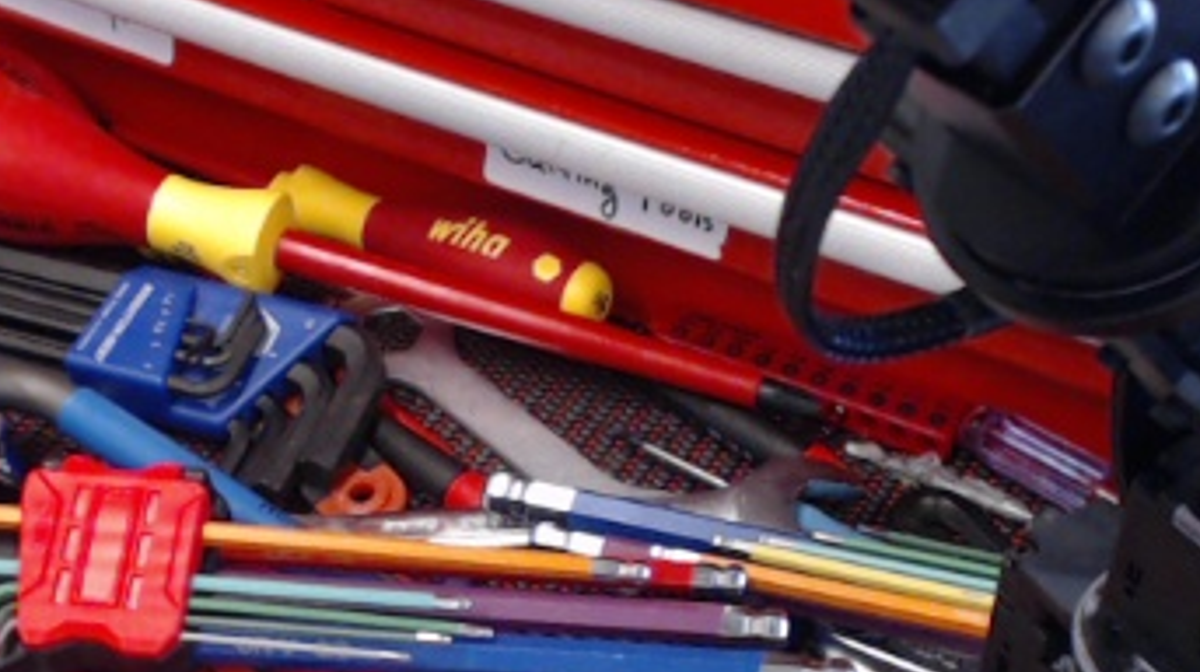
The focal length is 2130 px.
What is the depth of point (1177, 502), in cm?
31.5
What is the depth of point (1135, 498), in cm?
32.2
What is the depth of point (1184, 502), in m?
0.315
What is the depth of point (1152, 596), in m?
0.328
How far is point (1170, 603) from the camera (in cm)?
32.5
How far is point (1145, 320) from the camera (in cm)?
22.5
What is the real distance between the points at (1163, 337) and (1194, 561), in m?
0.095
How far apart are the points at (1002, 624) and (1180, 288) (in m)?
0.151
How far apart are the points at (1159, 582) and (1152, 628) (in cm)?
1.0
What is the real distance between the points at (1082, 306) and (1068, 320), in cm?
0.2
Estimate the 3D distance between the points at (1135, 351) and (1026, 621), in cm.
11.9
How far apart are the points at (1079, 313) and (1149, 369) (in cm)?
3.2
